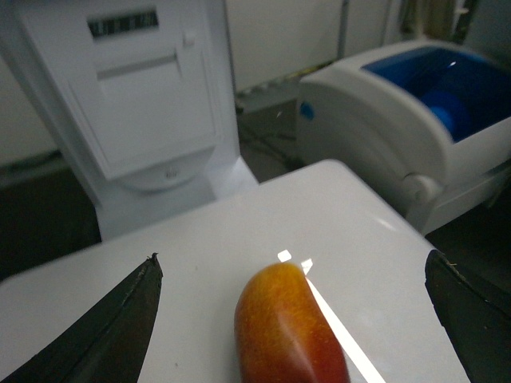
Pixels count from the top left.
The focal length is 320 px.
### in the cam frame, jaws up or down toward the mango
down

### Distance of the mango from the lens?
0.171 m

